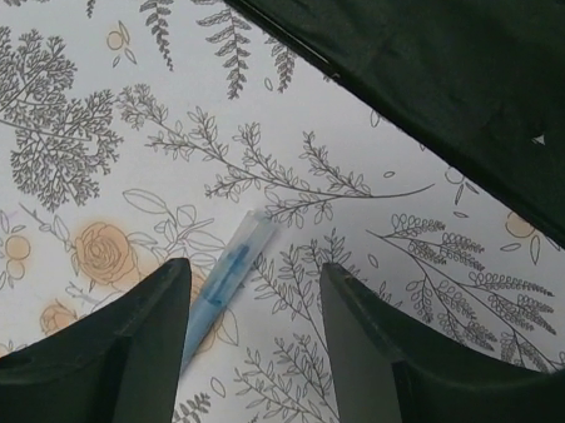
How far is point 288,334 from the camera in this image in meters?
0.20

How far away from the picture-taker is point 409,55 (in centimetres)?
18.4

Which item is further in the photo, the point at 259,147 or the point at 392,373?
the point at 259,147

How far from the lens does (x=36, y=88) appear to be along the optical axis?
0.21 meters

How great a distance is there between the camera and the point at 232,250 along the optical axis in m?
0.19

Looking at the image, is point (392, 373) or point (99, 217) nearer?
point (392, 373)

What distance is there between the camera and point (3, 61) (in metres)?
0.21

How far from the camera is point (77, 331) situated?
0.09 metres

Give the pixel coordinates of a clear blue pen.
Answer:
[224, 285]

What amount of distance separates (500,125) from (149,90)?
13.7 cm

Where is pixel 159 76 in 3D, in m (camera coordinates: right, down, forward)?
(-0.050, -0.055, 0.199)

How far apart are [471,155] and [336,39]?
6.7 centimetres

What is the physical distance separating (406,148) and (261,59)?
6.6 centimetres

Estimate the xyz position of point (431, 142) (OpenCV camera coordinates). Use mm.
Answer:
(56, -26, 186)

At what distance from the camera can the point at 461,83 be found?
18.3 centimetres

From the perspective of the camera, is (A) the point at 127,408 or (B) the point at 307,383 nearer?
(A) the point at 127,408

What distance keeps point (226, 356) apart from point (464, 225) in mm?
108

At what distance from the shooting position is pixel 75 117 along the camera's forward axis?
206 mm
